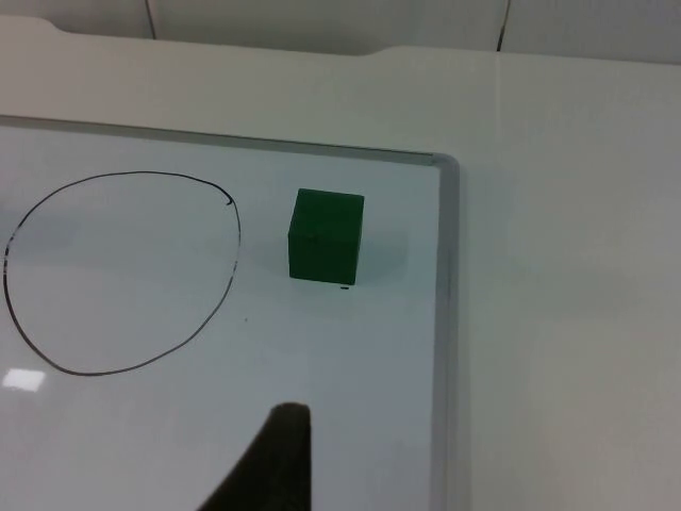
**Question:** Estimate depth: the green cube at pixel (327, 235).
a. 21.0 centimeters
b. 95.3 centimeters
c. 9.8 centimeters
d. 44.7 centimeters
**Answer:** d. 44.7 centimeters

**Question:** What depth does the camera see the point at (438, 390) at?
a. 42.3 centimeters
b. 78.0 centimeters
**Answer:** a. 42.3 centimeters

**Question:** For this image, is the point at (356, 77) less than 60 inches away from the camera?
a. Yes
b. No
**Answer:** a. Yes

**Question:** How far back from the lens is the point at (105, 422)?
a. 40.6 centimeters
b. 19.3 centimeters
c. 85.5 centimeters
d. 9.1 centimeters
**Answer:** a. 40.6 centimeters

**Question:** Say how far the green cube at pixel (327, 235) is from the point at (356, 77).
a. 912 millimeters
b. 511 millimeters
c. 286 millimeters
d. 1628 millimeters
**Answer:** c. 286 millimeters

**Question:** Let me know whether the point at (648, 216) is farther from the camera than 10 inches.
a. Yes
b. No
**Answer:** a. Yes

